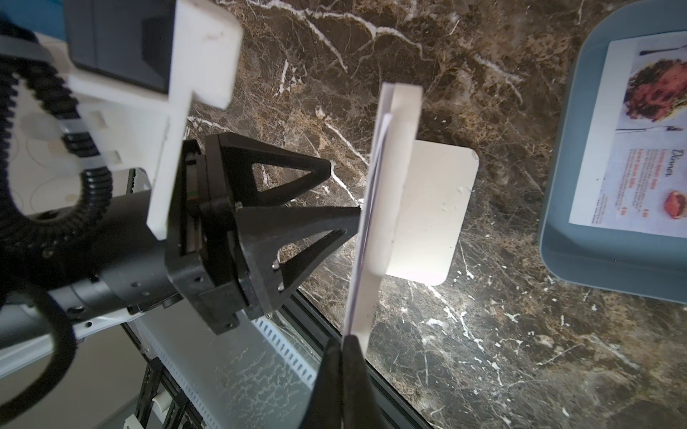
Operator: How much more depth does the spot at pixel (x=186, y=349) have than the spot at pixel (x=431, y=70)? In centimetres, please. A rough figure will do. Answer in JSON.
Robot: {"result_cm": 32}
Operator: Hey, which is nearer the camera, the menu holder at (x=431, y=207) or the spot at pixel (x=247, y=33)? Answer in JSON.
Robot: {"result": "menu holder at (x=431, y=207)"}
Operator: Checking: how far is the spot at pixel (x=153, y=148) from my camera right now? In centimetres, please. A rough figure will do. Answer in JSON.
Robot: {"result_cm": 10}
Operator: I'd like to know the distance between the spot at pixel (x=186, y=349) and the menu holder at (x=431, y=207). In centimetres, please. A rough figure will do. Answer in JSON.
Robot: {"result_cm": 64}
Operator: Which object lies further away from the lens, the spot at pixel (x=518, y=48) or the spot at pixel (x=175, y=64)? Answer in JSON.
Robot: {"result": "spot at pixel (x=518, y=48)"}
